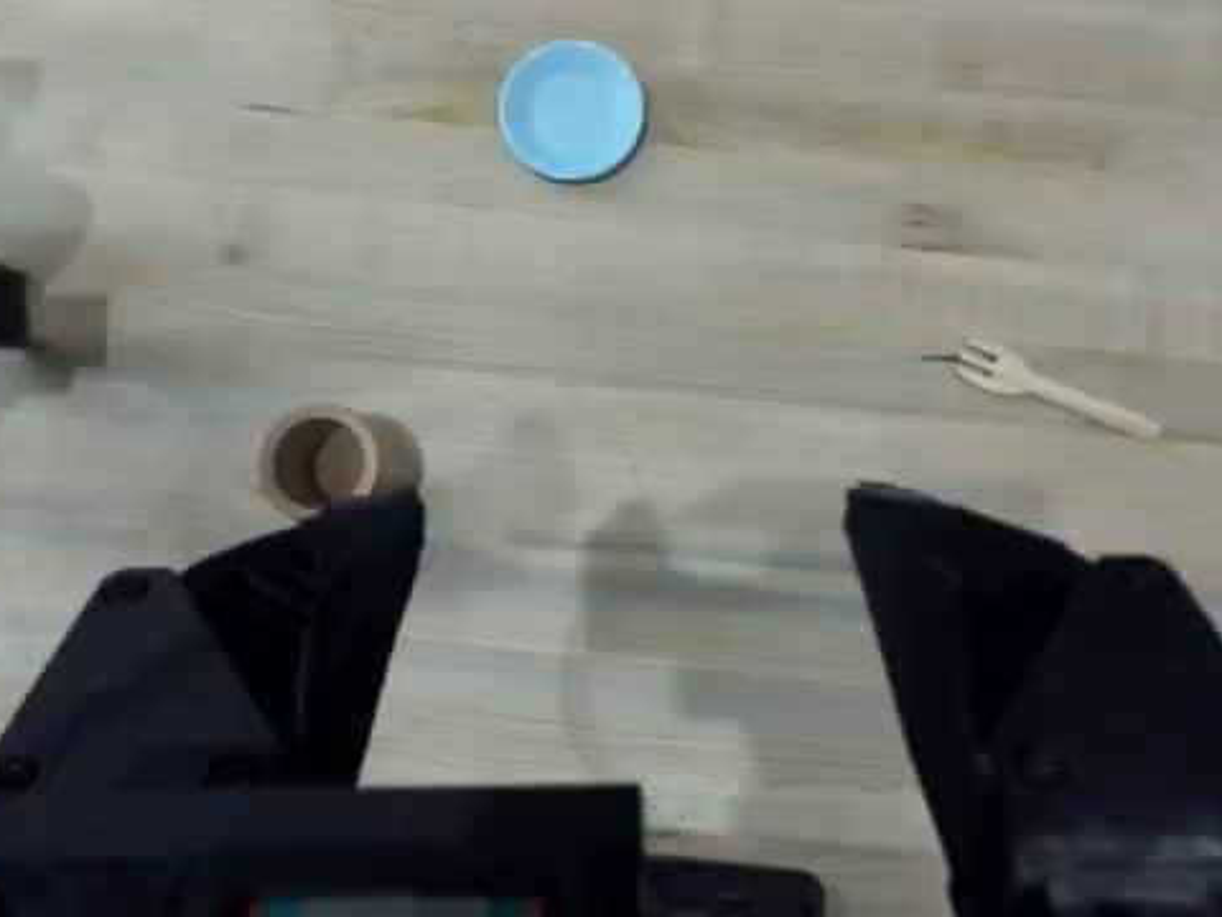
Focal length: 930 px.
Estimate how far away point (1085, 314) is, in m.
0.506
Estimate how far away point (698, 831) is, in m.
0.486
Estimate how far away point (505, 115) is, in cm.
50.4
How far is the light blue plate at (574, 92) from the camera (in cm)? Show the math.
Physical size ≈ 7.9 cm
Edge pixels: (500, 110), (645, 110)
Apparent size = 645 - 500 = 145 px
Depth = focal length · physical size / apparent size = 930 · 7.9 / 145 = 50.7 cm
